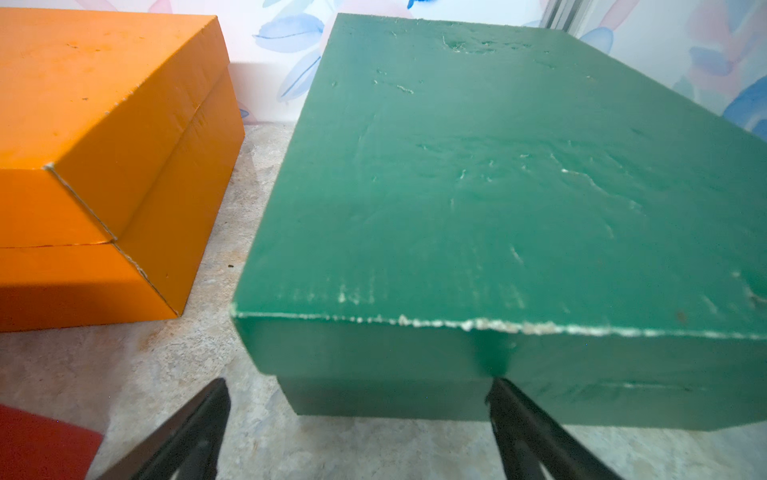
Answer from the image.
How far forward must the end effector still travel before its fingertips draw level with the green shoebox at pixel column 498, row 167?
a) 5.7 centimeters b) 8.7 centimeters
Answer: a)
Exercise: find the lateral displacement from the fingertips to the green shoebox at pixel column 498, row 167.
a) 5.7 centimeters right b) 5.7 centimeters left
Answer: a)
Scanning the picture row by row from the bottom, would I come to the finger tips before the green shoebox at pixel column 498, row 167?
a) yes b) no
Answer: a)
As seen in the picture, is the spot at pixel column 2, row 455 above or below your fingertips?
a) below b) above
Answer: a)
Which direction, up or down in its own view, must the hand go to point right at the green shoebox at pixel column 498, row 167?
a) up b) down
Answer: a)
